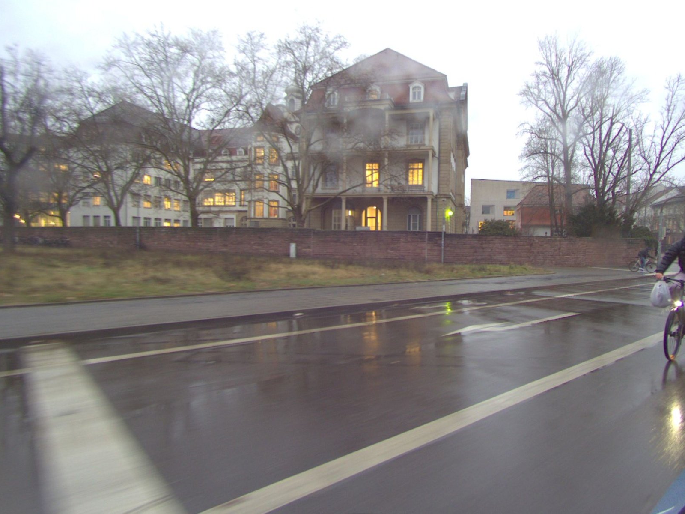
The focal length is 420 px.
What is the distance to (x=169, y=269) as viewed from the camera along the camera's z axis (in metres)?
15.2

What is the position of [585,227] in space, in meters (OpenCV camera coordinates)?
(19.30, -2.26, 32.86)

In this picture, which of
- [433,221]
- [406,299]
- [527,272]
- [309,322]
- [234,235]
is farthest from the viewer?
[433,221]

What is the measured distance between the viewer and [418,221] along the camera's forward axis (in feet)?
148

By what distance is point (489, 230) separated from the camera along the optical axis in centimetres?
3156

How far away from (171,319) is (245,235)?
28980mm

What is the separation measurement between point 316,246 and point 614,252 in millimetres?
24479

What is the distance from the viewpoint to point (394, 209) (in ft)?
148

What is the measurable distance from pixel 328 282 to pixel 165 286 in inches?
195

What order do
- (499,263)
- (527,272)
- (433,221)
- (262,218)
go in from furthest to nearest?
(262,218)
(433,221)
(499,263)
(527,272)

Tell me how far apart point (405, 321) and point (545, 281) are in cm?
1185

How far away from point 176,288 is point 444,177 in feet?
120

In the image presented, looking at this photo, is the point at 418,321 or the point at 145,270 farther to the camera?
the point at 145,270

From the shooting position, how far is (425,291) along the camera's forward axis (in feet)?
44.2

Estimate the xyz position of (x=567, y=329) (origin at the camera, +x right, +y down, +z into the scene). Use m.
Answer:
(4.34, 1.34, 8.00)

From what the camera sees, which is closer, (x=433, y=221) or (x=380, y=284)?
(x=380, y=284)

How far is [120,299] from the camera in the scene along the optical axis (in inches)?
405

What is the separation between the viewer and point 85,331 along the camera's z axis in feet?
24.1

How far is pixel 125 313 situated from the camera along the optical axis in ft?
28.3

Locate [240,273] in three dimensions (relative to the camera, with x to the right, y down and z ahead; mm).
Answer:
(-3728, 563, 15816)

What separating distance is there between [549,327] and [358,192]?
36.0 meters

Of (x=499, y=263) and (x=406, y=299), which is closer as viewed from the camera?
(x=406, y=299)

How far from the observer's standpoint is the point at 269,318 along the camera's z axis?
922cm
